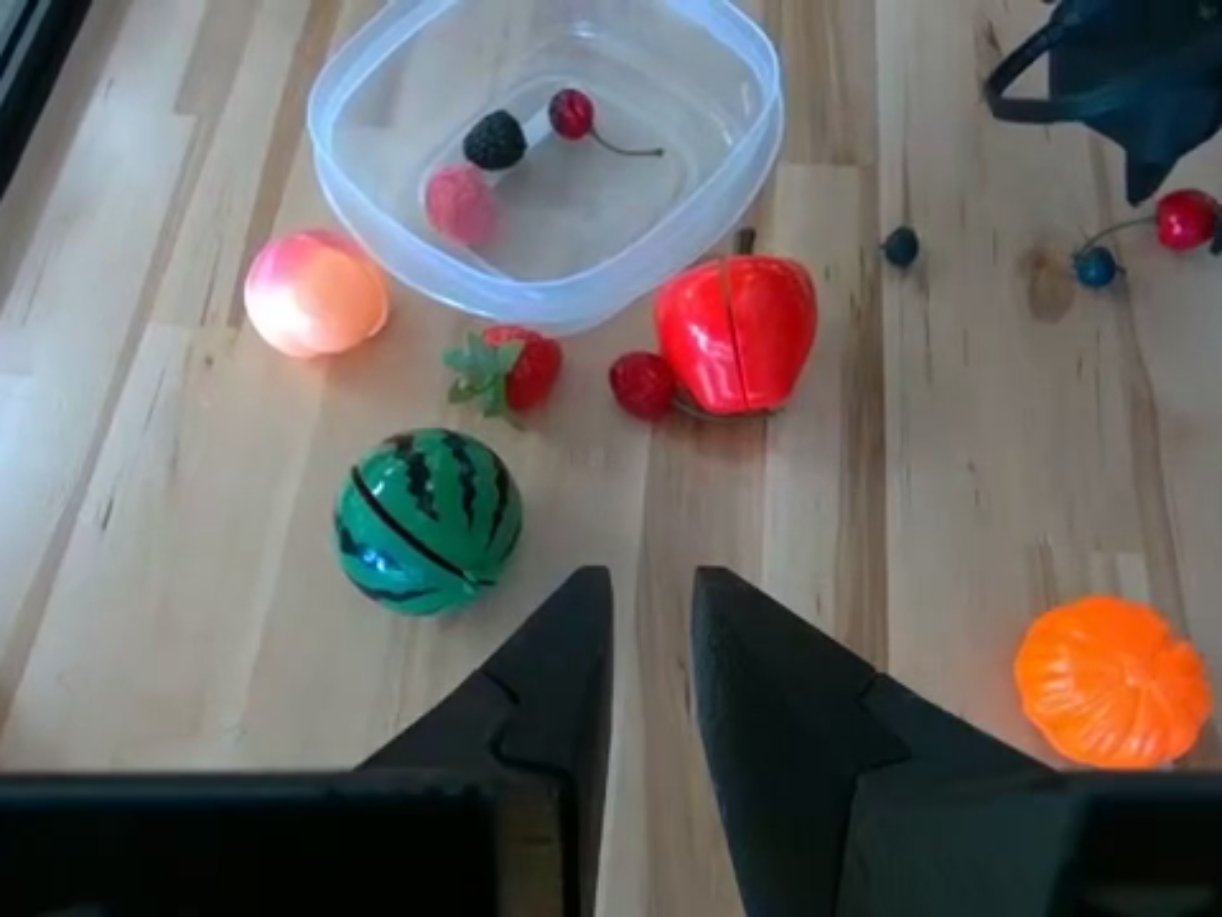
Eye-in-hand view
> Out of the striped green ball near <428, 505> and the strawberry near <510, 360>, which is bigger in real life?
the striped green ball
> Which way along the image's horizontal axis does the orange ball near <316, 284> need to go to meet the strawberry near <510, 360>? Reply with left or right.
right
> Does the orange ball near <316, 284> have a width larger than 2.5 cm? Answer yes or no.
yes
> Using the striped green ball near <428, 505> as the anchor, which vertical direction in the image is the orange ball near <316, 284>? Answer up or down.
up
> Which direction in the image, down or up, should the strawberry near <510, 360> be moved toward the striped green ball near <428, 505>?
down
